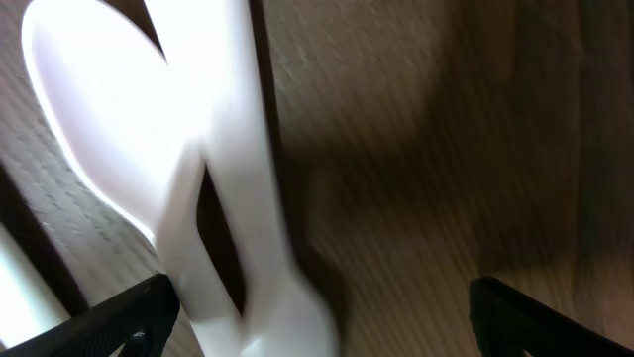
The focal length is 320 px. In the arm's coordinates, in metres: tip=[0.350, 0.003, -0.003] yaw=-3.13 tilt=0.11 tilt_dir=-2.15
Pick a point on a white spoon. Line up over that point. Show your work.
White spoon: pixel (120, 118)
Spot straight below the gripper: (314, 273)
Offset right in the picture ≈ -0.050 m
Offset up in the picture ≈ 0.051 m
Picture right, in the arm's axes = (cos(yaw), sin(yaw)) = (cos(-3.13), sin(-3.13)) = (-1.000, -0.012)
Picture up, in the arm's axes = (-sin(yaw), cos(yaw)) = (0.012, -1.000)
Move = offset right * picture right + offset up * picture up = -0.050 * (-1.000, -0.012) + 0.051 * (0.012, -1.000) = (0.051, -0.050) m
Goal = tip + move = (0.350, 0.003) + (0.051, -0.050) = (0.401, -0.047) m
Distance to move = sqrt(0.051^2 + (-0.050)^2) = 0.071 m
Lined up to begin with (within 0.02 m)? 0.071 >= 0.02, so no
